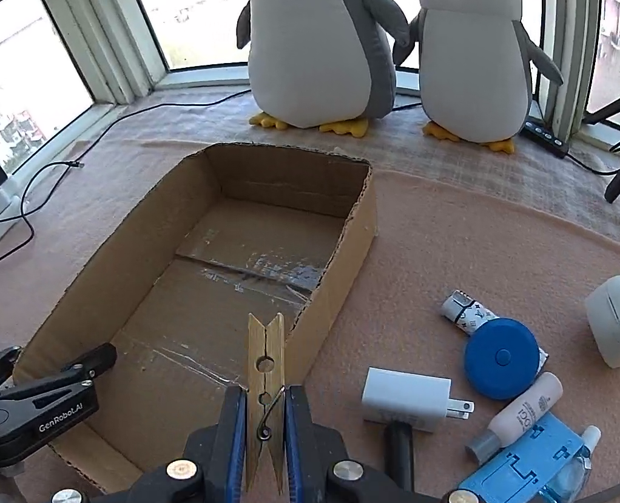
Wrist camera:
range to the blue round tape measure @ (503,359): 195 mm
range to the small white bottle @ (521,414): 172 mm
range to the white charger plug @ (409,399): 176 mm
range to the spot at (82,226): 381 mm
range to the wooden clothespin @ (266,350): 117 mm
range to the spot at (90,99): 604 mm
